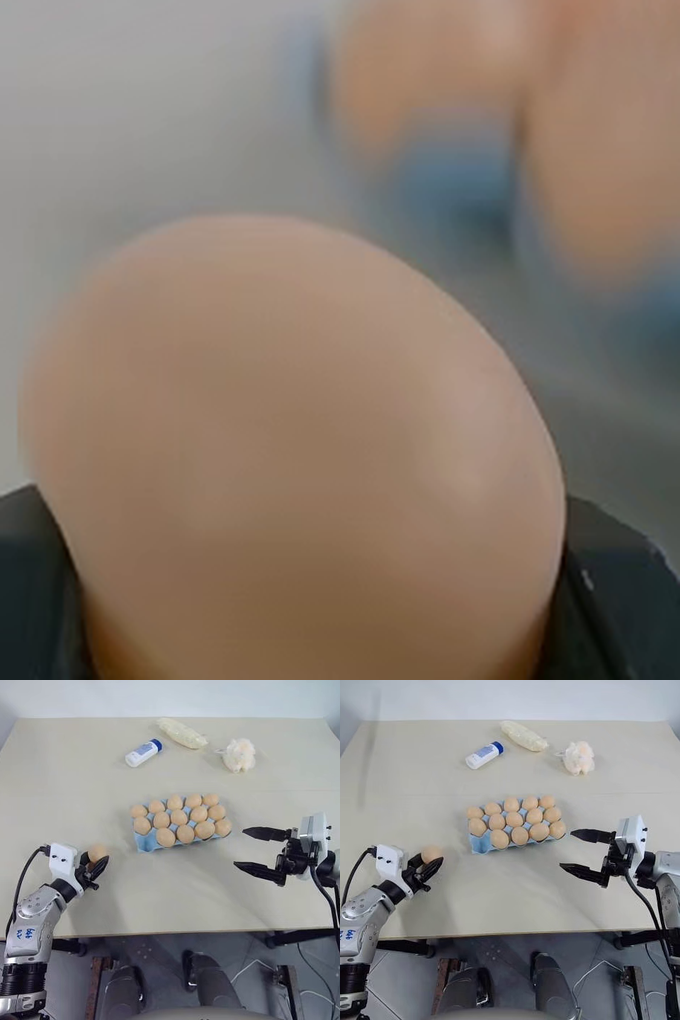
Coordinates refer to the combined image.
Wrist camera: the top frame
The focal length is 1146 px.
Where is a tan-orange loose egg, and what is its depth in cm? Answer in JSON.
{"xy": [287, 496], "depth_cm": 7.5}
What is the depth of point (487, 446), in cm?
7.8
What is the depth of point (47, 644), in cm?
7.0
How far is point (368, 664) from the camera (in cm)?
7.4
